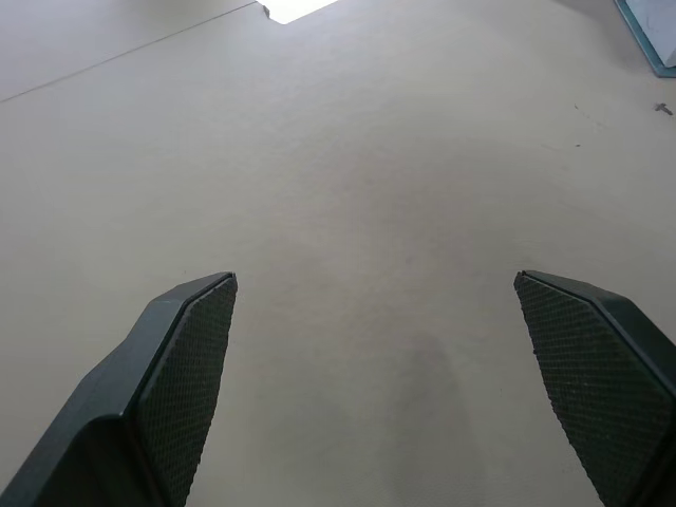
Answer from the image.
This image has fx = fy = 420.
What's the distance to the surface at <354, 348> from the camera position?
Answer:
~0.131 m.
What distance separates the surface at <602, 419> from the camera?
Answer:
~0.069 m.
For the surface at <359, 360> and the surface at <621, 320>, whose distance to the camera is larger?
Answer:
The surface at <359, 360>.
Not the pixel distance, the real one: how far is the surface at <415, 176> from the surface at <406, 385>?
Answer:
~0.085 m.
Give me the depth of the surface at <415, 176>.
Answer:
~0.170 m.
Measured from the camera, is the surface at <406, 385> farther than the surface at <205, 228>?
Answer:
No.
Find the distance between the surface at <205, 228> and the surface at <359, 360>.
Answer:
~0.078 m.
